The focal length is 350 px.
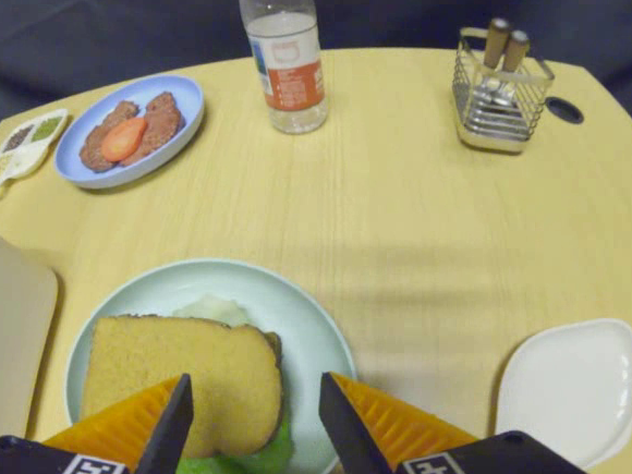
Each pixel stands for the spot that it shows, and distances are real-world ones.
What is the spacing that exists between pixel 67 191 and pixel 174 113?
17.2cm

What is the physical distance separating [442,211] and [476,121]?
0.377 feet

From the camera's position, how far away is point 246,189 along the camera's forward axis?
0.316m

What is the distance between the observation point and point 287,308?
22.7cm

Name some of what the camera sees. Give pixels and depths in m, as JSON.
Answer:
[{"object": "bread slice", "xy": [202, 360], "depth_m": 0.173}, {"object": "pale green plate", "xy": [313, 331], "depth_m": 0.217}]

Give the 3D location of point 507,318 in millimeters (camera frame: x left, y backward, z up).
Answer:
(-145, -227, -69)

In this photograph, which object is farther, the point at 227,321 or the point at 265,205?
the point at 265,205

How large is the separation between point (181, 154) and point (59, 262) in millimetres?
188

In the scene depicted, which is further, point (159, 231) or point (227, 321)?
point (159, 231)

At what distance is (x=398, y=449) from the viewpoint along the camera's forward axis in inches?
3.31

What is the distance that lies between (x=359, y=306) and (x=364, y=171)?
0.480ft

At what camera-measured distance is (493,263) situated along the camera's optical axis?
0.255m

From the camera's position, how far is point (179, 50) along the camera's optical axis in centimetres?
52.4

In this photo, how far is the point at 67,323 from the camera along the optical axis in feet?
0.801

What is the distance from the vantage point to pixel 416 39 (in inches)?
20.73

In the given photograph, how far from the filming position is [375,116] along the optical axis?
0.364 m

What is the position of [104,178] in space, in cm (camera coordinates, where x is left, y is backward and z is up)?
(21.2, -30.4, 6.8)

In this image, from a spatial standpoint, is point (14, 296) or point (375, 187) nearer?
point (14, 296)
